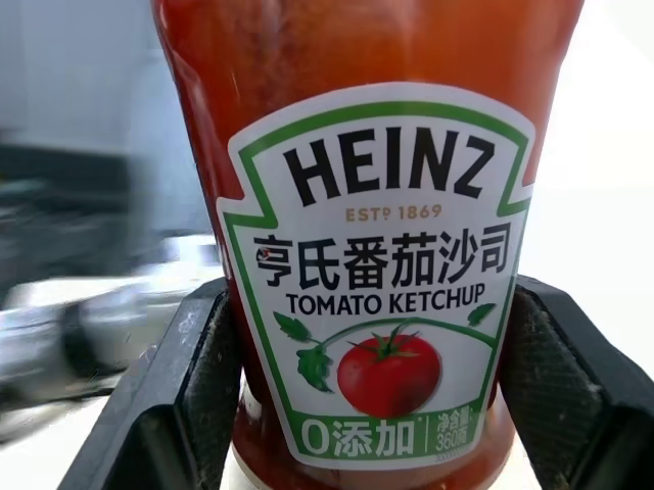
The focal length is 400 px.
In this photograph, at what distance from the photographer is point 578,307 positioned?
72 millimetres

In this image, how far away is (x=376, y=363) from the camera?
2.65 inches

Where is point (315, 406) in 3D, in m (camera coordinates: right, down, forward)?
(-0.001, 0.029, 0.072)

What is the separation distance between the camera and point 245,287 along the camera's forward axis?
2.66 inches

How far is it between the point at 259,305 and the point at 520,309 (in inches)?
1.95

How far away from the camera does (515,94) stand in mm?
58

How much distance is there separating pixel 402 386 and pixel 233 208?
0.135ft

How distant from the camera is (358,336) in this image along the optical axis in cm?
6.6

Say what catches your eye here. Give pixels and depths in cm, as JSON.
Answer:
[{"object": "ketchup bottle", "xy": [372, 234], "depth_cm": 6.0}]

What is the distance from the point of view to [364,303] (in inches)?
2.50

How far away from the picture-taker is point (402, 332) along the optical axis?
0.216 ft

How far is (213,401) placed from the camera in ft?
0.225

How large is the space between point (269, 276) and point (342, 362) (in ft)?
0.063

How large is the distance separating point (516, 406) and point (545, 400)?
1.0 cm

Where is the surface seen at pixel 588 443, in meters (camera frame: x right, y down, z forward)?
(0.040, 0.030, 0.060)
